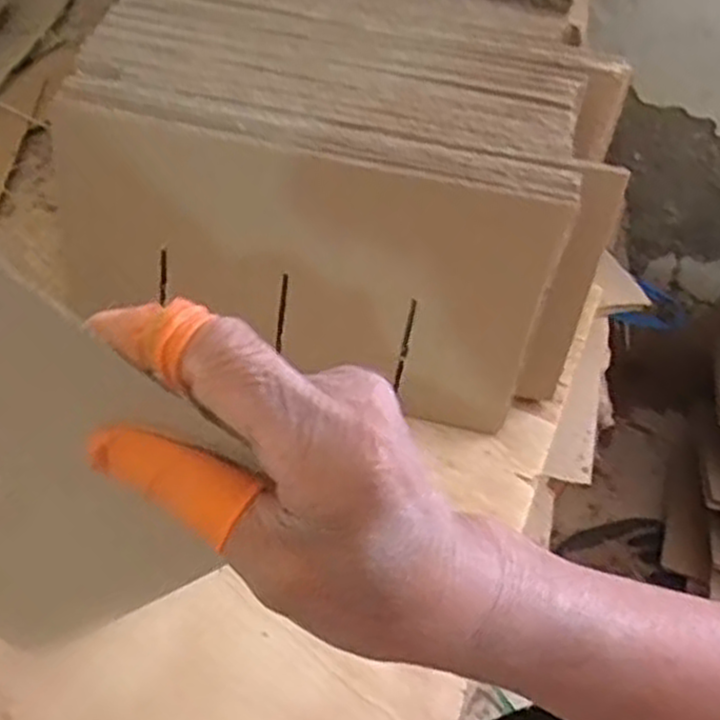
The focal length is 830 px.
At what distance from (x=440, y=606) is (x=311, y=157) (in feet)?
1.001

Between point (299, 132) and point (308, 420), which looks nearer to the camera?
point (308, 420)

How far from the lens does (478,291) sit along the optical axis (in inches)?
20.22

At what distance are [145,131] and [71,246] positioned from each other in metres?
0.105

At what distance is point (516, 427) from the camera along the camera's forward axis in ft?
1.908

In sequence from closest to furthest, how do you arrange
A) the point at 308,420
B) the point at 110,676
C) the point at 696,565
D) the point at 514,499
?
the point at 308,420 < the point at 110,676 < the point at 514,499 < the point at 696,565

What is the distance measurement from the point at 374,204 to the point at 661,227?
548mm

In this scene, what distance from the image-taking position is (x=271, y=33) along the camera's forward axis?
21.55 inches

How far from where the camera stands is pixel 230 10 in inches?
22.02

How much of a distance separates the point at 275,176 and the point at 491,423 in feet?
0.734

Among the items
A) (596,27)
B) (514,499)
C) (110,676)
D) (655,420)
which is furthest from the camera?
(655,420)

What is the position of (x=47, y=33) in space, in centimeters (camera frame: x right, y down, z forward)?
(-29.7, -31.1, 78.6)

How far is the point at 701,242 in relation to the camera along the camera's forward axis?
916 millimetres

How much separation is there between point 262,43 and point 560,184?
0.706 ft

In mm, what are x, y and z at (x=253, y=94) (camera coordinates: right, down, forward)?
(-65, -161, 504)

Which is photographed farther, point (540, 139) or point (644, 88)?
point (644, 88)

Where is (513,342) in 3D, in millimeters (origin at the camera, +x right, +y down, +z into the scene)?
(99, -11, 537)

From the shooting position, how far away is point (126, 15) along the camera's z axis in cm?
54.9

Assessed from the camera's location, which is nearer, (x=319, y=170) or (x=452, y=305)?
(x=319, y=170)

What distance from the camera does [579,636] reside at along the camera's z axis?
9.79 inches

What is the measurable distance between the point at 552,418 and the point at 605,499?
0.442 m

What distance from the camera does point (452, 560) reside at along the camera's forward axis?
9.31 inches

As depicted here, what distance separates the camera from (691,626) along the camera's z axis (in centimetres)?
27.0
